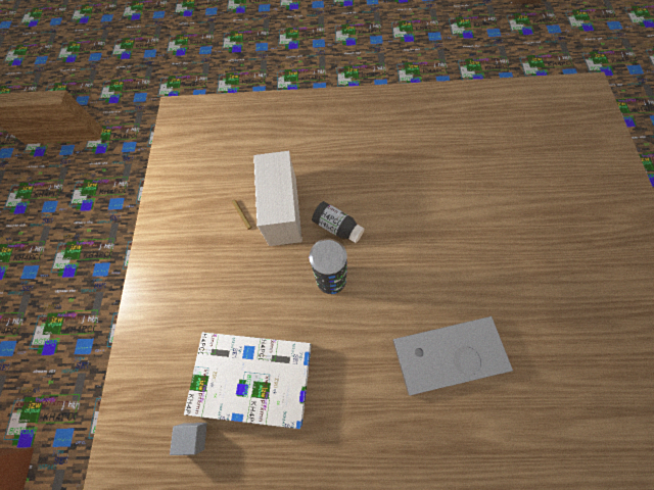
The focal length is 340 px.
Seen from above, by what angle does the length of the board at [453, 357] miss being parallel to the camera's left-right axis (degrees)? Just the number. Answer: 12
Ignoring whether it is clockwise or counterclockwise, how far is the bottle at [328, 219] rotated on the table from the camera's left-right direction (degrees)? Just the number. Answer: 34
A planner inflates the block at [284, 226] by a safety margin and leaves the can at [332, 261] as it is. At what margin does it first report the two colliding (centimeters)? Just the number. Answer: 6.4
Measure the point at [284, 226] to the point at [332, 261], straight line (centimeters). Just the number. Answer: 12.7
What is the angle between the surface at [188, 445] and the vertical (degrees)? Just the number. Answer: 90
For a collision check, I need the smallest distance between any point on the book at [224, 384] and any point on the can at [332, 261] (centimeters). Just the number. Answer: 8.8
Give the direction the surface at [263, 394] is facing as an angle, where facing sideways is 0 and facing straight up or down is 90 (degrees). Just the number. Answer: 90
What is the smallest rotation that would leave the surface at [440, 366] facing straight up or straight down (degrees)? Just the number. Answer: 0
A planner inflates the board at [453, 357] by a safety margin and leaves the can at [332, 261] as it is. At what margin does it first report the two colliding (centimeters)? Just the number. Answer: 11.6
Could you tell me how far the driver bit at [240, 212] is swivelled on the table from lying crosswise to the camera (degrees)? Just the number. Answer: 58
